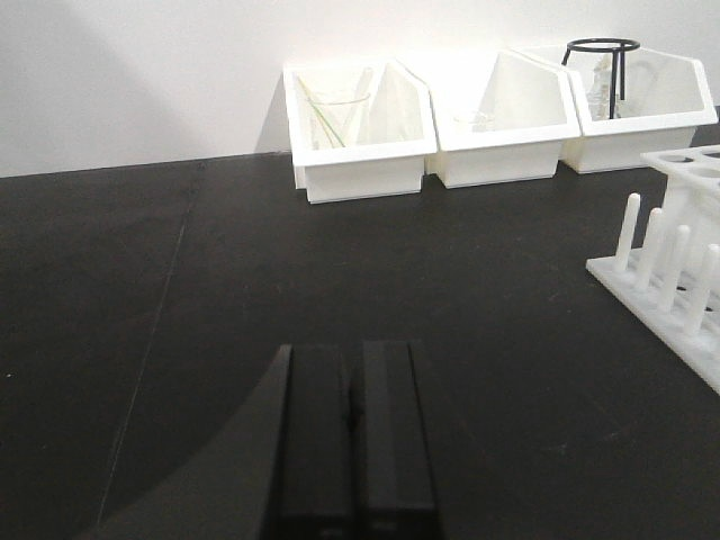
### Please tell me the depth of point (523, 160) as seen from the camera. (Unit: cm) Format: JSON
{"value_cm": 62.1}

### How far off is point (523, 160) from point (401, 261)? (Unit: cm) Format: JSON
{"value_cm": 22.7}

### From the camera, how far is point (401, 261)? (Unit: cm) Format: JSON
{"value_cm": 49.3}

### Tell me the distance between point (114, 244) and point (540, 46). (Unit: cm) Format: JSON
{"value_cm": 62.1}

